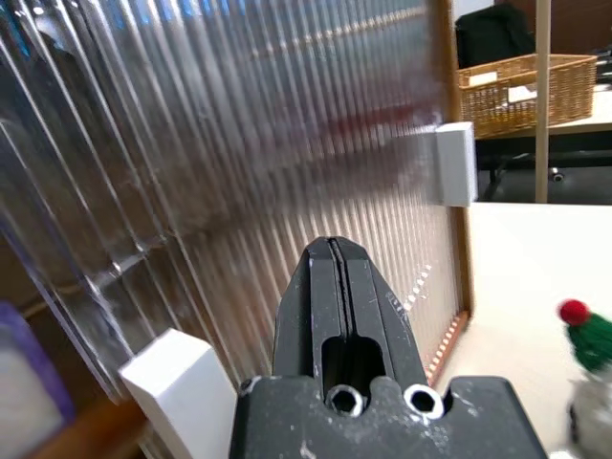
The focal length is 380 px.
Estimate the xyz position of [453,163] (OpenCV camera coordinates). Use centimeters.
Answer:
(9.9, -4.5, 25.0)

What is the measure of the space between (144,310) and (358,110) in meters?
0.133

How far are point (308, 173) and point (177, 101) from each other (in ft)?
0.213

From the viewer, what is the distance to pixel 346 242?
0.098 m

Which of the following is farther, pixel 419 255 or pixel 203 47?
pixel 419 255

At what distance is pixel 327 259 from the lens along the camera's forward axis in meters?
0.090

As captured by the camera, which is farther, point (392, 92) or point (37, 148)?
point (392, 92)

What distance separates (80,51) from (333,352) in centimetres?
9.3

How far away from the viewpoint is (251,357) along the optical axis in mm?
143

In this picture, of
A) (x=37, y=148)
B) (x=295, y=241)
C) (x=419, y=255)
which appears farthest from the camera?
(x=419, y=255)

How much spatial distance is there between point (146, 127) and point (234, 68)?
39 mm

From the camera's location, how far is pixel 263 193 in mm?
143

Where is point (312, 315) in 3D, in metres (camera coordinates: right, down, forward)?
(0.001, 0.017, 0.074)

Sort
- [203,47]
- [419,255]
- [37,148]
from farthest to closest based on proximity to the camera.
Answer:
[419,255], [203,47], [37,148]

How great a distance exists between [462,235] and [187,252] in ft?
0.810

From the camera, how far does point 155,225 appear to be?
110 mm

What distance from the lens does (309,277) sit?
0.280ft

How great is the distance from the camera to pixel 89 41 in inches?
3.67

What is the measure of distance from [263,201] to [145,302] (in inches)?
2.21

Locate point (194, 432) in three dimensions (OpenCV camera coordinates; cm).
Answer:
(-2.8, 5.0, 9.2)

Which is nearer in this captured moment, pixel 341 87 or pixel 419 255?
pixel 341 87

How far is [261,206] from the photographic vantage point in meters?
0.143

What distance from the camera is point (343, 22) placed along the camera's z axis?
16.9cm
